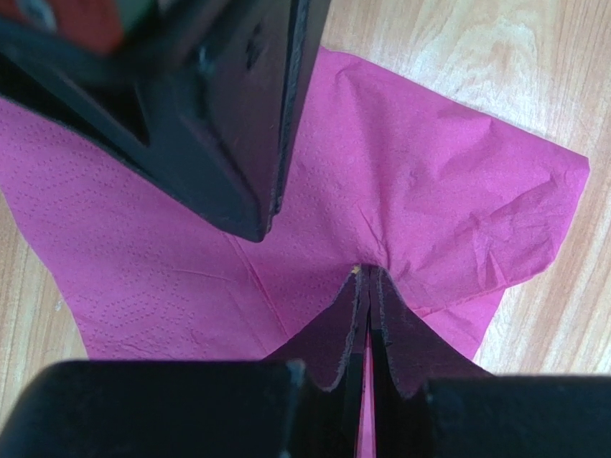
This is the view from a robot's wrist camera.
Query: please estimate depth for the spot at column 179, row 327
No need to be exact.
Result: The depth of the spot at column 179, row 327 is 0.16 m.
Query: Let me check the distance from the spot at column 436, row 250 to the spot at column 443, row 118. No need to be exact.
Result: The Euclidean distance from the spot at column 436, row 250 to the spot at column 443, row 118 measures 0.04 m.
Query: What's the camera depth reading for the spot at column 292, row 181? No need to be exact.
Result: The spot at column 292, row 181 appears at a camera distance of 0.15 m.
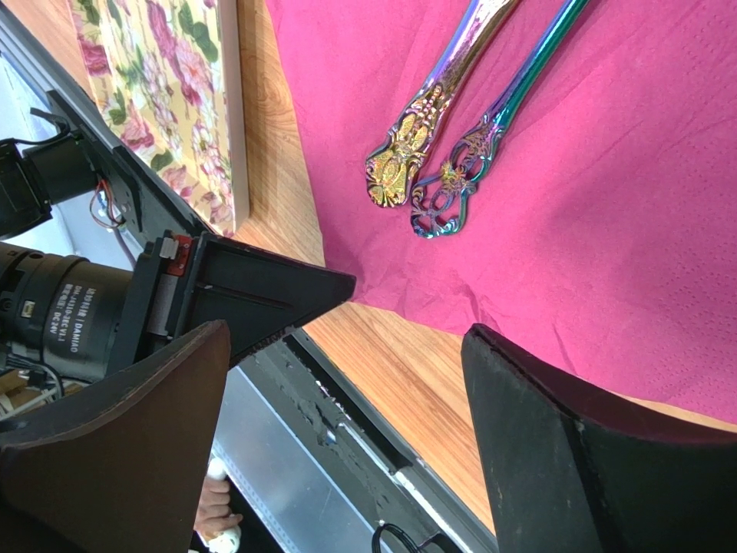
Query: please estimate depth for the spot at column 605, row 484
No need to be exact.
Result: The depth of the spot at column 605, row 484 is 0.07 m.
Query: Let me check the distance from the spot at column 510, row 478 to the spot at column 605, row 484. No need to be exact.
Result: The Euclidean distance from the spot at column 510, row 478 to the spot at column 605, row 484 measures 0.04 m.
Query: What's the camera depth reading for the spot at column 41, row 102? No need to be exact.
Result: The spot at column 41, row 102 appears at a camera distance of 0.61 m.
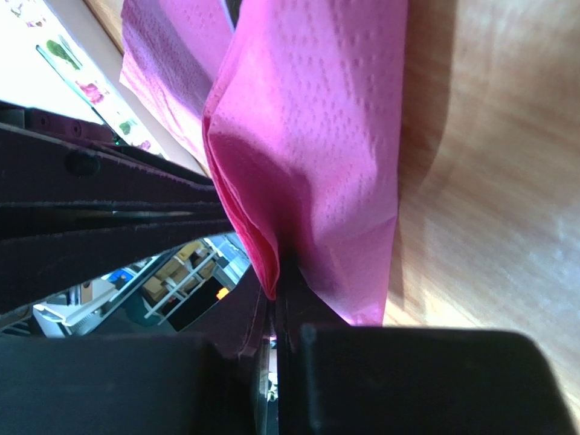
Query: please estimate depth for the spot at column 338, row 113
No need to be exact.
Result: The depth of the spot at column 338, row 113 is 0.07 m.
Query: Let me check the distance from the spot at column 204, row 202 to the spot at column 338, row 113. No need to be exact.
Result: The Euclidean distance from the spot at column 204, row 202 to the spot at column 338, row 113 measures 0.08 m.
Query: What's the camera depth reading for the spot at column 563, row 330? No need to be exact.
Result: The spot at column 563, row 330 appears at a camera distance of 0.09 m.
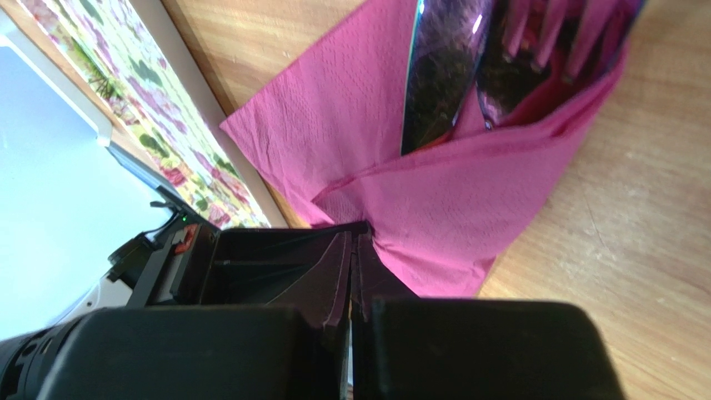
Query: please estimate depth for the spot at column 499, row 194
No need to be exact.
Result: The depth of the spot at column 499, row 194 is 0.12 m.
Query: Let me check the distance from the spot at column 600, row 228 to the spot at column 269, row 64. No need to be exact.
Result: The Euclidean distance from the spot at column 600, row 228 to the spot at column 269, row 64 measures 0.14 m.
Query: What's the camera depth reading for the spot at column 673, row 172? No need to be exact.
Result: The spot at column 673, row 172 appears at a camera distance of 0.08 m.
